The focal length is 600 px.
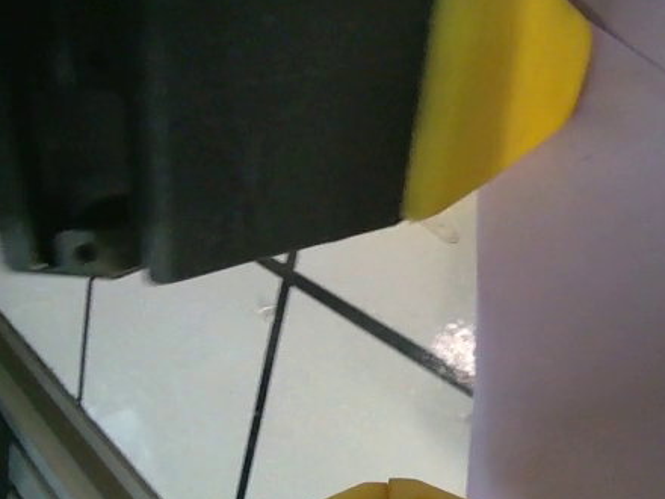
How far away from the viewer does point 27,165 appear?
0.07 metres

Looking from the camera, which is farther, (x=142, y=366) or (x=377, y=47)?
(x=142, y=366)

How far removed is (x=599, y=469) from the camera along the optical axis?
0.313 ft

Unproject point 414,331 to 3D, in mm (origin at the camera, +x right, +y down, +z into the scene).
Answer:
(17, 17, 122)

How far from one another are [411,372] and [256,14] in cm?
8.1

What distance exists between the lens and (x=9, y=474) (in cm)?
31.1

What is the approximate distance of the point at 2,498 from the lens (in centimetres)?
31.6

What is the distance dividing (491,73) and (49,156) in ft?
0.18

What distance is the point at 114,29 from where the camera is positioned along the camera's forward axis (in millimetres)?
70

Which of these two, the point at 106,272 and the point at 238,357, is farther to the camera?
the point at 238,357

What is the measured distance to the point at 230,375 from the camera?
16.8 cm

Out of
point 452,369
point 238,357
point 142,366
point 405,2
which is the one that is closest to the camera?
point 405,2

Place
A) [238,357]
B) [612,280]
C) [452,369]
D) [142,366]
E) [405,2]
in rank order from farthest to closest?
[142,366] → [238,357] → [452,369] → [612,280] → [405,2]

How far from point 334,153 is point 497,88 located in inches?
0.91

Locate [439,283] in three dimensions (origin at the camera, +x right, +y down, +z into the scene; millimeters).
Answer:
(21, 7, 117)

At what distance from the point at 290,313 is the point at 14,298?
0.622 ft

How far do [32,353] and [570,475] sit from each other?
0.25 meters

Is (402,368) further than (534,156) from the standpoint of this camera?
Yes

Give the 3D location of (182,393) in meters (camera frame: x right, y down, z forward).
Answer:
(-0.047, 0.045, 0.187)

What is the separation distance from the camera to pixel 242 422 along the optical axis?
0.17 meters

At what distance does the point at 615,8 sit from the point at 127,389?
0.616ft

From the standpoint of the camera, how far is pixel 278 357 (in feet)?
0.50

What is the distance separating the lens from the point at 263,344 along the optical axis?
157mm
